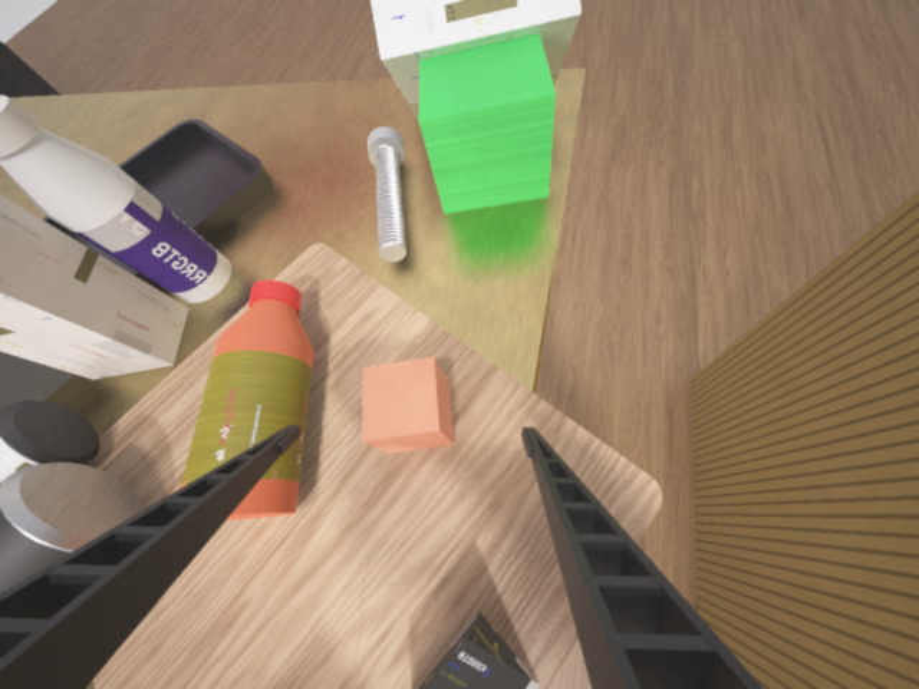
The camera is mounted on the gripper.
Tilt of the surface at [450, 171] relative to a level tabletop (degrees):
90
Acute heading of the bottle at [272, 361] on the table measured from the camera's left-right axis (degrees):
85
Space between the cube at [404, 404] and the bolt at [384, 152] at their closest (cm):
10
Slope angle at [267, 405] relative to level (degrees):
49
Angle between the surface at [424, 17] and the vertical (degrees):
49
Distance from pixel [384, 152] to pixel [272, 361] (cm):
20
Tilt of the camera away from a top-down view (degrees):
27
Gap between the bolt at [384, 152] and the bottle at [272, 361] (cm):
6
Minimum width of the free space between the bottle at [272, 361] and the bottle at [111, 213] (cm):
7
